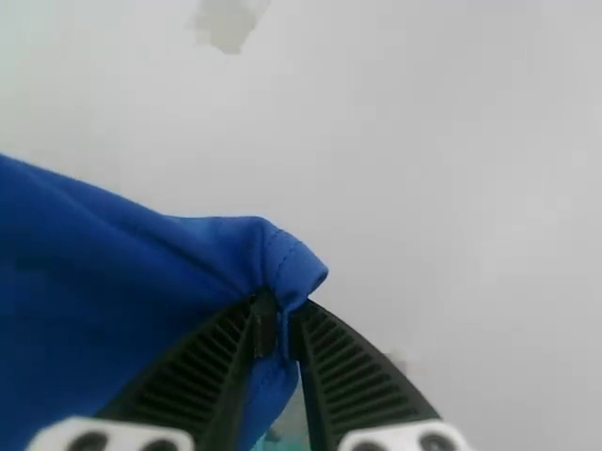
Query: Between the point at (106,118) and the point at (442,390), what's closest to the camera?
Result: point at (106,118)
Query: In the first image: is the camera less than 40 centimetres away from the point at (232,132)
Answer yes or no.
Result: No
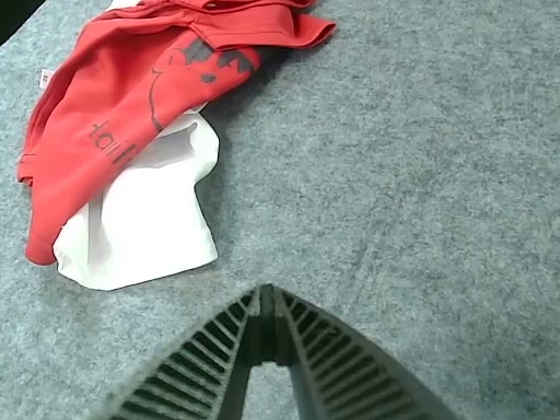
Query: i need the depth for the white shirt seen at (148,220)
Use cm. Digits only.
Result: 30.2
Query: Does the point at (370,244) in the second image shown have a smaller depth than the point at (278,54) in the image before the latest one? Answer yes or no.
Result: Yes
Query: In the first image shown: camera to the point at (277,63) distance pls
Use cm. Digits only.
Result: 49.9
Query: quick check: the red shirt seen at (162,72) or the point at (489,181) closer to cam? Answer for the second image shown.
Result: point at (489,181)
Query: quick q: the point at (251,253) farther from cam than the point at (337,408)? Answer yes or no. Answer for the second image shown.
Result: Yes
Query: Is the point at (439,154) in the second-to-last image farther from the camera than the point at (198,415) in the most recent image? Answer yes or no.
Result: Yes
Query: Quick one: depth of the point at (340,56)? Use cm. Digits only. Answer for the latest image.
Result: 36.6
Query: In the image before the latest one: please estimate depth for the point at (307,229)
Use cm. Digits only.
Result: 61.1
